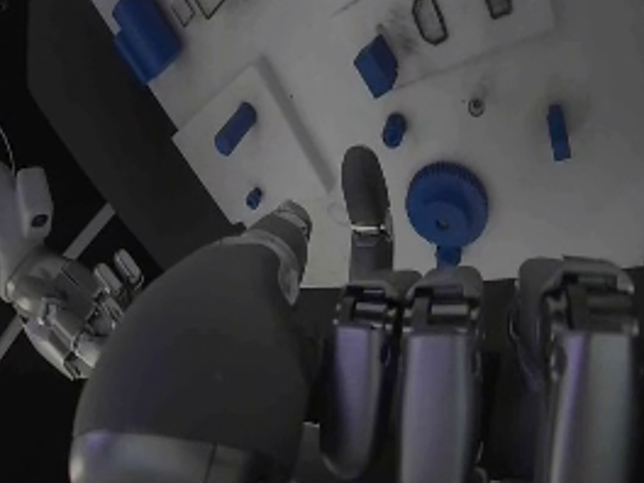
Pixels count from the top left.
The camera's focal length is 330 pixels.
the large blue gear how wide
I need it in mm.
~58 mm.

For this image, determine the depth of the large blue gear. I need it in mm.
~216 mm.

